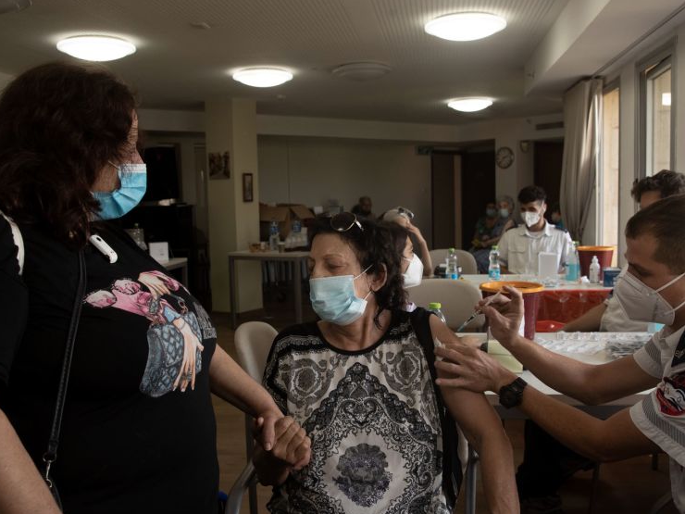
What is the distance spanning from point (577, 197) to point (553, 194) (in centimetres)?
439

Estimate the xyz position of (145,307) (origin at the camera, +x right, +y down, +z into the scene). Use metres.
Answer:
(-0.32, 0.08, 1.05)

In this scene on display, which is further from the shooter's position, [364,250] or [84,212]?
[364,250]

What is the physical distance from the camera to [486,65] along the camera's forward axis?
649 centimetres

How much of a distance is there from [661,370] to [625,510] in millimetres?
1341

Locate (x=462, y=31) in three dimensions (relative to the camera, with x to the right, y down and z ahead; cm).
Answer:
(83, -155, 447)

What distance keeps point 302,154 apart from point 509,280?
777 cm

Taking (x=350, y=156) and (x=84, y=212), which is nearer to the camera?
(x=84, y=212)

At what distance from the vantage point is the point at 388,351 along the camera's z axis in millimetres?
1535

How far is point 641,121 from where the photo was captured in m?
5.22

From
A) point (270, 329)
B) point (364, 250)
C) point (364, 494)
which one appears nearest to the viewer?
point (364, 494)

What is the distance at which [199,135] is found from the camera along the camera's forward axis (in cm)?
964

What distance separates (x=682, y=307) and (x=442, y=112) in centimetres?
865

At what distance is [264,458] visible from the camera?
1433 mm

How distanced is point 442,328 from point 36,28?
14.4ft

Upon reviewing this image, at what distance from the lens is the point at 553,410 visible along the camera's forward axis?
145 centimetres

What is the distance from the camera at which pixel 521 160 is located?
10715 mm

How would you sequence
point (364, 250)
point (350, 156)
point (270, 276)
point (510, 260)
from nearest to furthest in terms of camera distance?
point (364, 250)
point (510, 260)
point (270, 276)
point (350, 156)

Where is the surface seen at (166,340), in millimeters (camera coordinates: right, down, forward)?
(-285, 135, 1049)

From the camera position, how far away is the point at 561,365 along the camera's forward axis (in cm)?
176

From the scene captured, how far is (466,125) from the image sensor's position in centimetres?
1132

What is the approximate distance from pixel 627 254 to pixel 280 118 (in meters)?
8.49

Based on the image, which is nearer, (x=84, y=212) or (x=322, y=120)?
(x=84, y=212)
